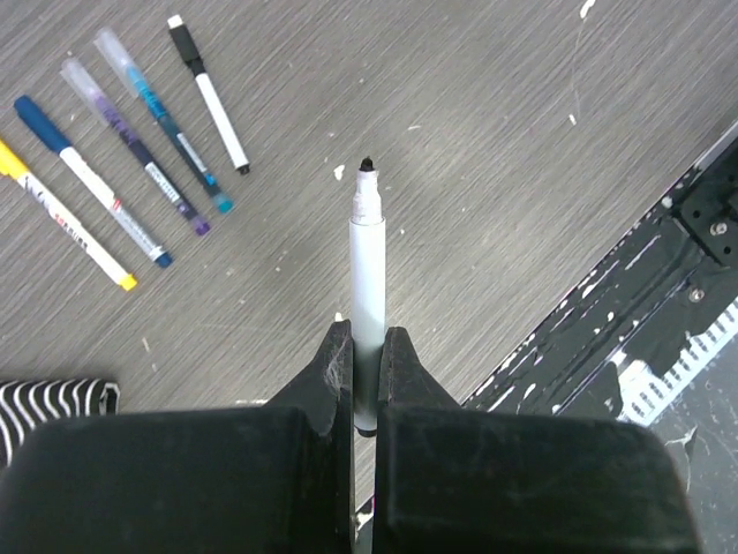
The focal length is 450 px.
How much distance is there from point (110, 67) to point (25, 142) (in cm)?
7.6

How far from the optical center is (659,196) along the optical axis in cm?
35.7

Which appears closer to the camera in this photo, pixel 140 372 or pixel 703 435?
pixel 140 372

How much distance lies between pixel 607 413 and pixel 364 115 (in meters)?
0.299

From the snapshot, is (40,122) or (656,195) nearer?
(40,122)

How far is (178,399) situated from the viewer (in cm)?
32.3

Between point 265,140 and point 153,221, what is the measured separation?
0.096 meters

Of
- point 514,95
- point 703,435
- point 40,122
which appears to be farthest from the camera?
point 703,435

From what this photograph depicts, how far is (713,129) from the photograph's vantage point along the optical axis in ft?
1.179

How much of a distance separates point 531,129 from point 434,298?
0.148 metres

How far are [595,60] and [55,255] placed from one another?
42.0 centimetres

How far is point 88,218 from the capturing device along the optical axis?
30.8 cm

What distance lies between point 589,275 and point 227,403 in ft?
0.962

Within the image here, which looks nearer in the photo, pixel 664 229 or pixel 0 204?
pixel 0 204

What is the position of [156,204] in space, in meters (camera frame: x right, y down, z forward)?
(-0.149, -0.052, 0.313)

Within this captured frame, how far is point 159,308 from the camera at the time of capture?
31.8cm

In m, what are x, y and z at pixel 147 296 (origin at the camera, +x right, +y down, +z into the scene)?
(-0.156, 0.012, 0.316)

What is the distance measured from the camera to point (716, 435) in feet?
1.227

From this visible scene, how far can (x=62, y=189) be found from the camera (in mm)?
305

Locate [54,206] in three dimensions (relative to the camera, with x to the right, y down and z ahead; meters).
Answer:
(-0.208, -0.048, 0.296)

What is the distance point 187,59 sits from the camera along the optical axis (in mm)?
299

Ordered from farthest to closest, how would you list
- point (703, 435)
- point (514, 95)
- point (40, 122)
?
1. point (703, 435)
2. point (514, 95)
3. point (40, 122)

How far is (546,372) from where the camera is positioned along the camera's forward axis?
355 mm
